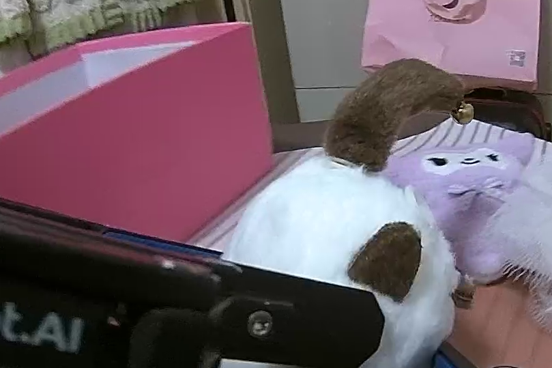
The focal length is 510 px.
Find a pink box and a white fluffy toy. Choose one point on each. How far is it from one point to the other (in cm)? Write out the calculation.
Pink box: pixel (147, 132), depth ≈ 25.7 cm
White fluffy toy: pixel (332, 221), depth ≈ 12.2 cm
Difference across the image ≈ 10.8 cm
Depth difference = 25.7 − 12.2 = 13.5 cm
Total distance = √(difference across the image² + depth difference²) = √(10.8² + 13.5²) = 17.3 cm
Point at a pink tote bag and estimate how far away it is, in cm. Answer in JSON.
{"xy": [449, 5], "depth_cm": 79.5}
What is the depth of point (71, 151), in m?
0.215
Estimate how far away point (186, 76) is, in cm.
27.6
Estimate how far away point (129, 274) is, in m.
0.056
